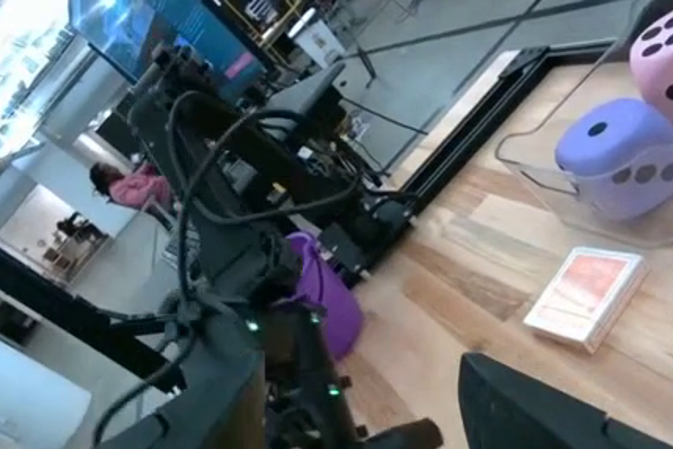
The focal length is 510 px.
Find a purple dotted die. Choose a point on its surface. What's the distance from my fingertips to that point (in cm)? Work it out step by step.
Where the fingertips would meet: at (365, 371), depth ~ 10.9 cm
Purple dotted die: at (620, 149), depth ~ 42.9 cm
Ahead = object depth - fingertip depth = 42.9 - 10.9 = 32.0 cm
Right of the fingertips ~ 24.6 cm
Down from the fingertips ~ -13.2 cm
Total distance = sqrt(ahead**2 + right**2 + down**2) = sqrt(32.0**2 + 24.6**2 + (-13.2)**2) = 42.5 cm
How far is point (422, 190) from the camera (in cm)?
77.6
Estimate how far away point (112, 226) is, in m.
5.363
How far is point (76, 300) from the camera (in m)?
0.676
